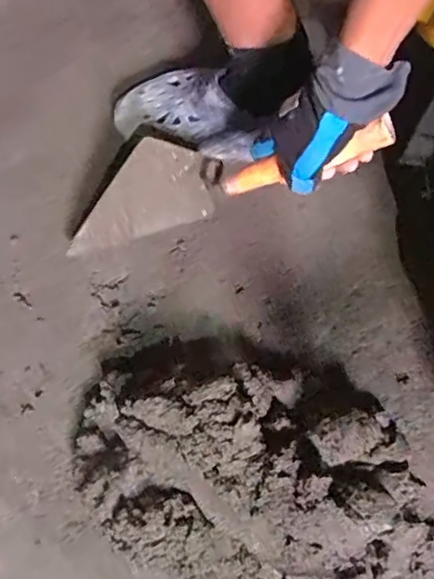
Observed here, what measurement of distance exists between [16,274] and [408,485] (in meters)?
0.485

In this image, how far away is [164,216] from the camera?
0.601 metres

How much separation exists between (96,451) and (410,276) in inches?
15.44

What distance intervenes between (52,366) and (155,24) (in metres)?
0.465

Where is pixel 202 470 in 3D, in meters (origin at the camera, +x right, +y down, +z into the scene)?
(-0.014, 0.171, 0.498)

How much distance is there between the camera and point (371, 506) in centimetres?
48.8

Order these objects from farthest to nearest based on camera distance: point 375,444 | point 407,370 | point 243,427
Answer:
point 407,370 > point 375,444 > point 243,427

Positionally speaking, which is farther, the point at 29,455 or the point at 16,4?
the point at 16,4

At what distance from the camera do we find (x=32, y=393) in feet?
1.931

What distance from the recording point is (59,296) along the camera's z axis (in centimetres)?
62.3

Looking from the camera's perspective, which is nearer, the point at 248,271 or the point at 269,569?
the point at 269,569

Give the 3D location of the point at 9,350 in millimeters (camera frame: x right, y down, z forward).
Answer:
(-229, 69, 603)

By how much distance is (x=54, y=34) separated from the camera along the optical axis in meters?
0.748

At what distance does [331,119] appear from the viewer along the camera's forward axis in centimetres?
41.8

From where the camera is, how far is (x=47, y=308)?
2.030ft

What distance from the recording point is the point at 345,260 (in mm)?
618

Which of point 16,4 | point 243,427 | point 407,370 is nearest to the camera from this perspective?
point 243,427

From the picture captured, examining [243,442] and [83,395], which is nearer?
[243,442]

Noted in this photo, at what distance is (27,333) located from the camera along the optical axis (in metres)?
0.609

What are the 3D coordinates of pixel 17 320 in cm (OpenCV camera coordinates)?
(-22.4, 3.5, 61.3)

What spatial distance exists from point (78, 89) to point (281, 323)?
1.329 feet

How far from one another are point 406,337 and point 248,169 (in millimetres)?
259

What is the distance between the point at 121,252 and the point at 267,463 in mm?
295
